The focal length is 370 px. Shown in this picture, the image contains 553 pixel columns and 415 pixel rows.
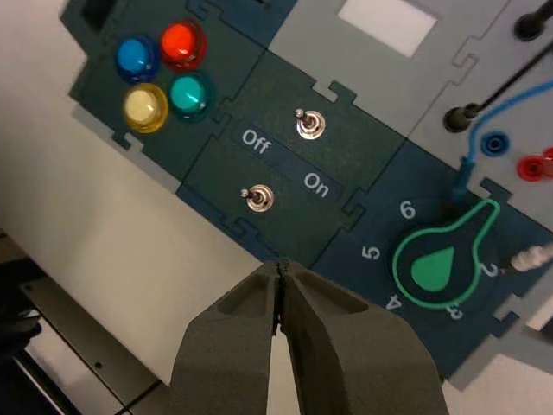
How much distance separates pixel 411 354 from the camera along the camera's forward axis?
0.243 feet

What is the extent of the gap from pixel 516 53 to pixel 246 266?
0.227 meters

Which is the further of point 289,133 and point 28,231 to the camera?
point 28,231

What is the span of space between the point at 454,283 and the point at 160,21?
0.237 m

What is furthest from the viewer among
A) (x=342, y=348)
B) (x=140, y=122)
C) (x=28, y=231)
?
(x=28, y=231)

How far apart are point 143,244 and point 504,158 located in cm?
27.8

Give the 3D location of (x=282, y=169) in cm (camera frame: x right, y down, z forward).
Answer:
(0.3, -2.3, 22.5)

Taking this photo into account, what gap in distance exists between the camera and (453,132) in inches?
8.12

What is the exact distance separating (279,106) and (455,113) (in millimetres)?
98

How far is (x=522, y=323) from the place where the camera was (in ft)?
0.681

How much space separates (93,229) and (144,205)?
59 millimetres

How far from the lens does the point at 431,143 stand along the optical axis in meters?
0.209

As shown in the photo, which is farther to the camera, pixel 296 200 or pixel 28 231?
pixel 28 231

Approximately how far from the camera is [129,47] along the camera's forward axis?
0.232 metres

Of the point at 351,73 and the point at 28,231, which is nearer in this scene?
the point at 351,73

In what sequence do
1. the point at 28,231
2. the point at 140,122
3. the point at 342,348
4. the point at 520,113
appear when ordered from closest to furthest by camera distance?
the point at 342,348, the point at 520,113, the point at 140,122, the point at 28,231

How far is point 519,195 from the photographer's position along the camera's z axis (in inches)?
7.96

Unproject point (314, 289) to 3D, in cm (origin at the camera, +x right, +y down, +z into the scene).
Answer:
(1.1, 2.4, 10.9)

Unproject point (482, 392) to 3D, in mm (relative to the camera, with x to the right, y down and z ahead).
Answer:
(124, 112, 229)

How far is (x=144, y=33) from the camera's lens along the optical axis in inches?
9.38

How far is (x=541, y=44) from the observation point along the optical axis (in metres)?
0.197

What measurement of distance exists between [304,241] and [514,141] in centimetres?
12.6

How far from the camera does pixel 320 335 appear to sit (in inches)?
3.33
